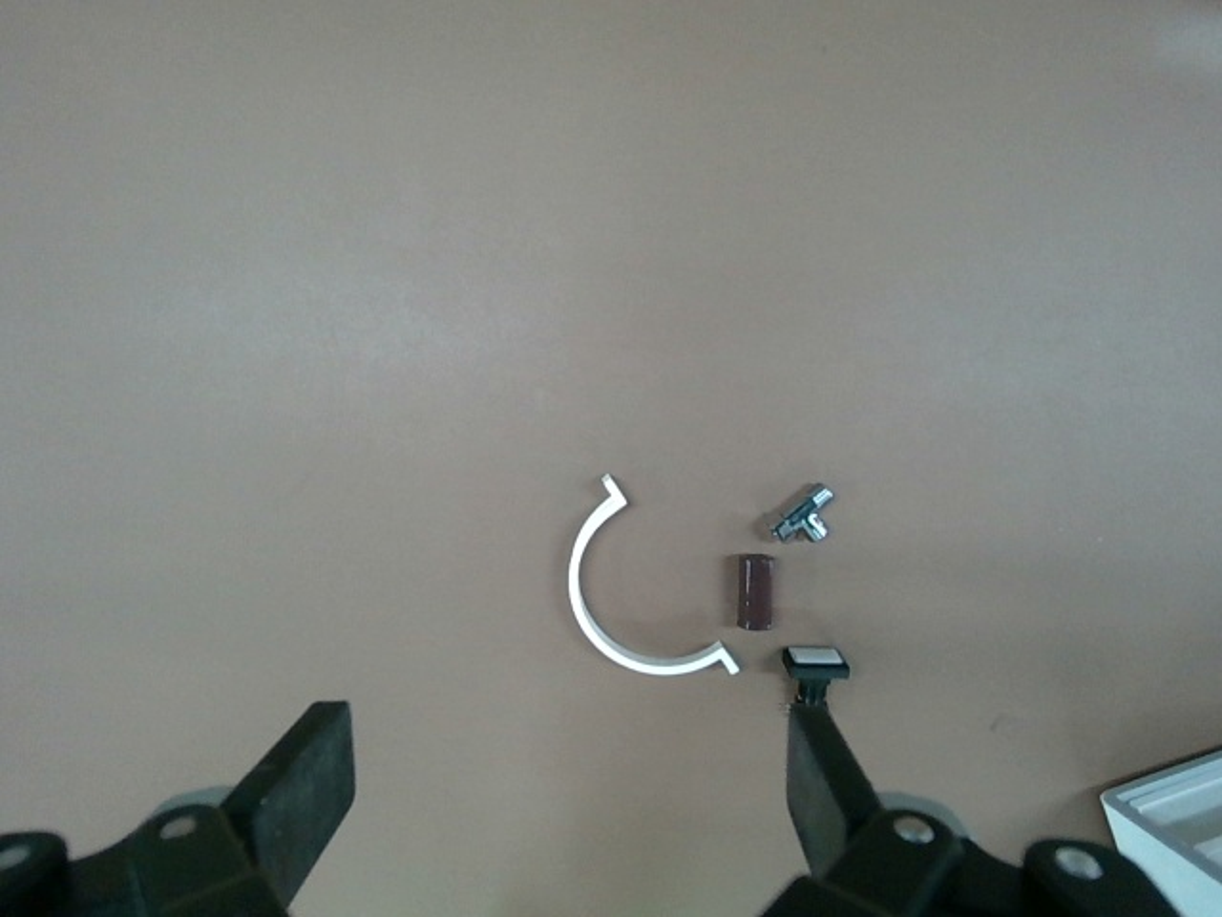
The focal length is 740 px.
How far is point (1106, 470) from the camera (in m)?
0.642
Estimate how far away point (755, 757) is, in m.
0.655
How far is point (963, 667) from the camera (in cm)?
65.2
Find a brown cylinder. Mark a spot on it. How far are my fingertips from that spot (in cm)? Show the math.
Where the fingertips would meet: pixel (570, 746), depth ≈ 16.4 cm
Brown cylinder: pixel (753, 564), depth ≈ 62.0 cm
Ahead = object depth − fingertip depth = 62.0 − 16.4 = 45.6 cm
Right of the fingertips ≈ 12.4 cm
Down from the fingertips ≈ 2.0 cm
Distance = √(ahead² + right² + down²) = √(45.6² + 12.4² + 2.0²) = 47.3 cm
